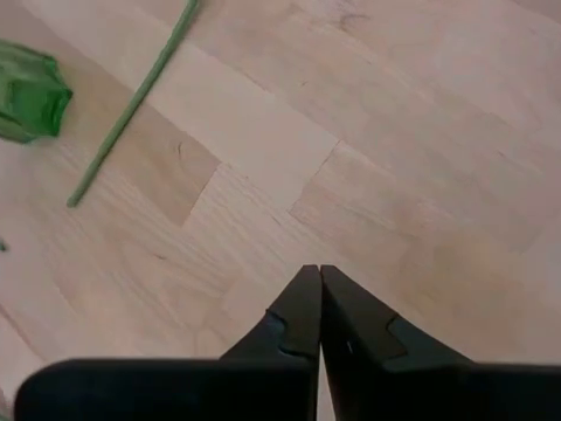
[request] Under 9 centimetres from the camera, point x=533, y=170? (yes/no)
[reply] no
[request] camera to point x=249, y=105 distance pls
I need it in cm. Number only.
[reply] 21.2
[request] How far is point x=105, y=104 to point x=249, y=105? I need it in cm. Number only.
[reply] 10.5
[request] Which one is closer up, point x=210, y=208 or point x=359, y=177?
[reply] point x=359, y=177
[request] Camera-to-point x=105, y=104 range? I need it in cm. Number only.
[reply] 24.9
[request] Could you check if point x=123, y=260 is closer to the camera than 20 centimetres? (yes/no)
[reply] no
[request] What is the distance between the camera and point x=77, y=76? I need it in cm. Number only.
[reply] 25.8
